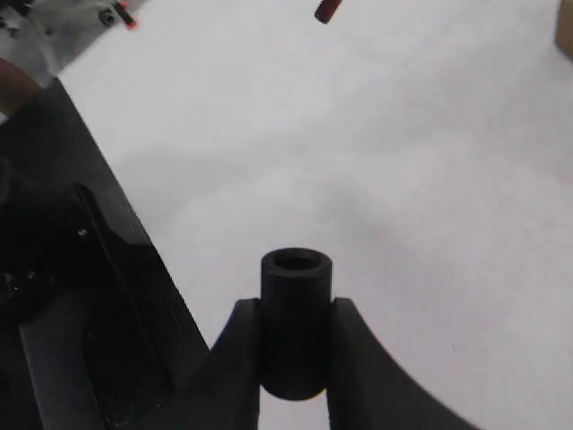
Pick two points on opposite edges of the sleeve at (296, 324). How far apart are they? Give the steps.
Actual size ≈ 3.8 cm
Opposite edges: (296, 247), (296, 400)
Apparent size = 400 - 247 = 153 px
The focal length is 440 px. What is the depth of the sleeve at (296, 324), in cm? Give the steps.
Depth = focal length * actual size / apparent size = 440 * 3.8 / 153 = 10.9 cm
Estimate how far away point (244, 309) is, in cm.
10.7
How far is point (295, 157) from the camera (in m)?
0.45
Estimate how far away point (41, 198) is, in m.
0.46
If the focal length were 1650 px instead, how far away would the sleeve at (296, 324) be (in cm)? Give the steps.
Depth = focal length * actual size / apparent size = 1650 * 3.8 / 153 = 41.0 cm
